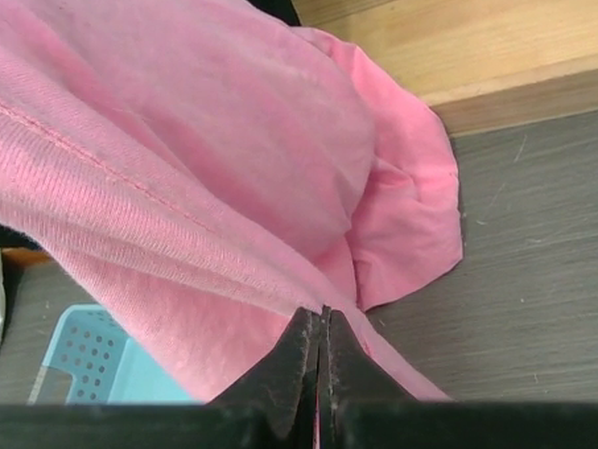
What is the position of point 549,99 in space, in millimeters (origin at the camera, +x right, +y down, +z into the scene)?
(220, -109, 449)

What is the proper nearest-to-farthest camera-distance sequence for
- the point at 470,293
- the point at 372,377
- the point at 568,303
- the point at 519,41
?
1. the point at 372,377
2. the point at 568,303
3. the point at 470,293
4. the point at 519,41

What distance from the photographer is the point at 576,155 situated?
17.29 inches

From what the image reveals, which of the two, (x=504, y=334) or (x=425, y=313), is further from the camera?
(x=425, y=313)

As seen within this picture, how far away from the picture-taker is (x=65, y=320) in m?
0.537

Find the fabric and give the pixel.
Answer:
[164,160]

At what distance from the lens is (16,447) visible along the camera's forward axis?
3.3 centimetres

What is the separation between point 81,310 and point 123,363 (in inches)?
3.29

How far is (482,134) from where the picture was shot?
0.496 m

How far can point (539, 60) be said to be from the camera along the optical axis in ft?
1.638

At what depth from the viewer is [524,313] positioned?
39.8cm

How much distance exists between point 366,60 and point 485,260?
21.2 cm

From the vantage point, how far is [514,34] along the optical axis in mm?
530

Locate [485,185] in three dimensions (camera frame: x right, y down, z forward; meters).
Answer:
(0.170, -0.035, 0.468)

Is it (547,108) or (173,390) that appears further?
(173,390)

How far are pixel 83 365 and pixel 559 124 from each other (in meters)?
0.527

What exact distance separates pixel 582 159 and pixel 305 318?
0.395m

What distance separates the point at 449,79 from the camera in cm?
54.4
